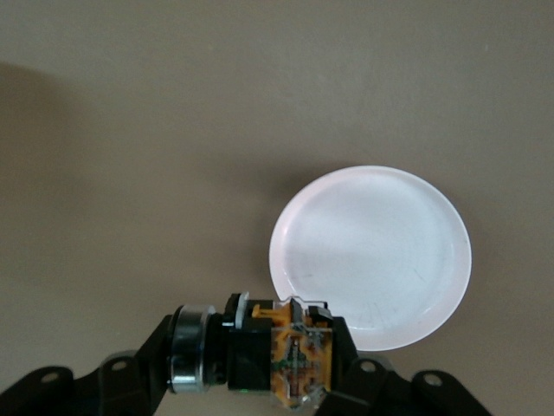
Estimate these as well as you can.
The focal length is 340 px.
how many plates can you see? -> There is one plate.
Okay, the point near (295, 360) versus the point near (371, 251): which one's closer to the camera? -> the point near (295, 360)
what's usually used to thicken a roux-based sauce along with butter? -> Flour
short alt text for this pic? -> Gripper near an empty plate
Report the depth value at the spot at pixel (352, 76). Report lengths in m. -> 0.300 metres
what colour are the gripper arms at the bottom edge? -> The gripper arms are black.
